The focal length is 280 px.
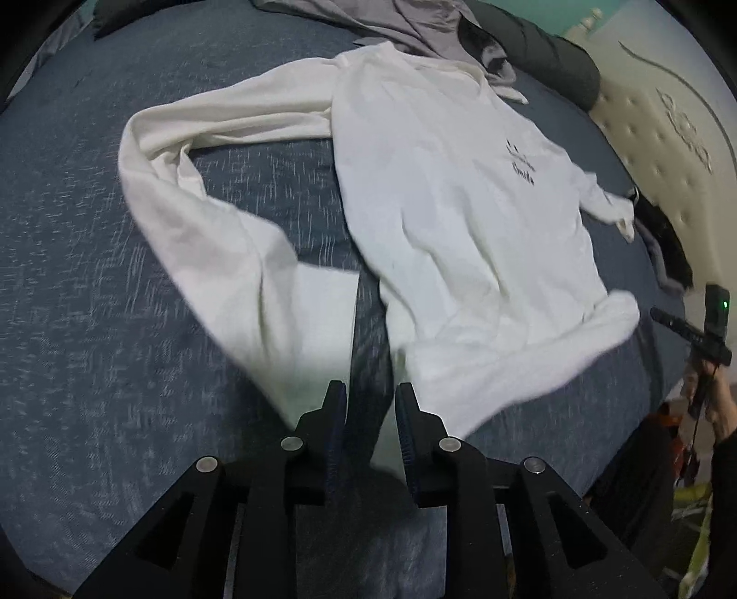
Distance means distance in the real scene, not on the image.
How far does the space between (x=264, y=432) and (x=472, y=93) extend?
528 mm

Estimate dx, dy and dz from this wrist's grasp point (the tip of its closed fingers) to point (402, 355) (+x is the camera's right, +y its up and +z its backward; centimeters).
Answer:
(1.9, 1.2, -2.6)

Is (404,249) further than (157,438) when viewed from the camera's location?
Yes

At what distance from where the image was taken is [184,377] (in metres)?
0.141

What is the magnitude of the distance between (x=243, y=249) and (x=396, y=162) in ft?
0.516

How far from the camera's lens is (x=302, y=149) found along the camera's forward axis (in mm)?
214

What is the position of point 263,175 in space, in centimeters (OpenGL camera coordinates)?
(-8.3, 11.0, -19.5)

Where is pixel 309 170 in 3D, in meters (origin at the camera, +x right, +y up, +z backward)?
(-0.049, 0.121, -0.213)

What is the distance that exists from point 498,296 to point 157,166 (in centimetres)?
29.6

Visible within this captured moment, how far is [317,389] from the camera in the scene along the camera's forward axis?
6.43 inches

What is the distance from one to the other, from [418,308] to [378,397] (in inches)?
2.60

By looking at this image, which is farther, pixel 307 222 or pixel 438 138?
pixel 438 138

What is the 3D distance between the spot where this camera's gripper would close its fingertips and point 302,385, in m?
0.051

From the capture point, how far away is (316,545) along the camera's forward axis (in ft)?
0.441

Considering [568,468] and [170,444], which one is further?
[568,468]

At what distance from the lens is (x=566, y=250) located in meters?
0.303

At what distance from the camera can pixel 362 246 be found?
0.203 meters

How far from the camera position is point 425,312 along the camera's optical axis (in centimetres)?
19.6

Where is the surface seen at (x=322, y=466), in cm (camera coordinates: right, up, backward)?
(-1.3, -4.3, -7.2)

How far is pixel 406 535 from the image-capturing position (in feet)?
0.499

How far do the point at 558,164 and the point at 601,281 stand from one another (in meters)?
0.222

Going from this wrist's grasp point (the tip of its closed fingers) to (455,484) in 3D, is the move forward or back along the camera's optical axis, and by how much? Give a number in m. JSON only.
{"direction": "back", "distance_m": 0.069}

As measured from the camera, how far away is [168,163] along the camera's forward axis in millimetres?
154

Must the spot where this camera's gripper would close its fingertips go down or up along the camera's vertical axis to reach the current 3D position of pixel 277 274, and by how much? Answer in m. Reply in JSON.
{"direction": "up", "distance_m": 0.060}

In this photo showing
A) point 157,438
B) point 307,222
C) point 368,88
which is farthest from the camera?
point 368,88

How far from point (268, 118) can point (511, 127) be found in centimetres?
37.9

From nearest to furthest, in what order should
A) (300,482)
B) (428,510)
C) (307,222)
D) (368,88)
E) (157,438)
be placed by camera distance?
(300,482)
(157,438)
(428,510)
(307,222)
(368,88)
